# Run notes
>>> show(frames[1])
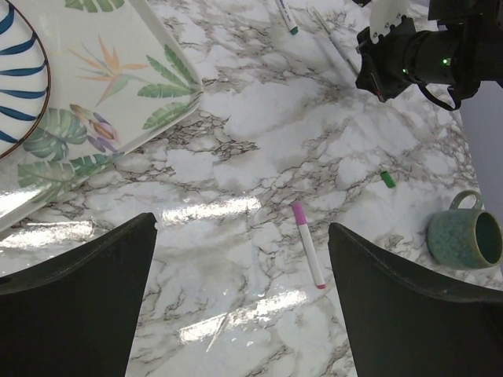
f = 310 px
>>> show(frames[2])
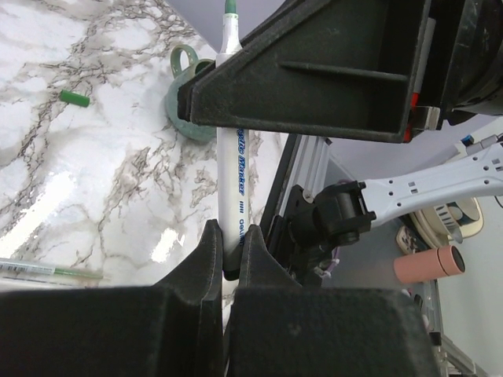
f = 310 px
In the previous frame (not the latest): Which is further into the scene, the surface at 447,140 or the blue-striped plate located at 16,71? surface at 447,140
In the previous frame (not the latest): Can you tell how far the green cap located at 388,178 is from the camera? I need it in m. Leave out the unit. 0.53
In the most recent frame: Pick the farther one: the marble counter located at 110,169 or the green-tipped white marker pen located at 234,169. marble counter
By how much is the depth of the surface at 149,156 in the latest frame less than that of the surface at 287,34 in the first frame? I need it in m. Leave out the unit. 0.07
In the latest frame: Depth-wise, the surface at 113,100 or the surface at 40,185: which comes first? surface at 40,185
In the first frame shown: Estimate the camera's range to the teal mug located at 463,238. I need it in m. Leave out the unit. 0.49
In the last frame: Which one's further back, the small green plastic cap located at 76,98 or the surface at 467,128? surface at 467,128
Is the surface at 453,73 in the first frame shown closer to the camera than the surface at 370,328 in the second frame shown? No
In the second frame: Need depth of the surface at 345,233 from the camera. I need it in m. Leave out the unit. 0.44
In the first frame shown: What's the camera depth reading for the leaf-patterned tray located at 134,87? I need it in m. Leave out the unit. 0.35
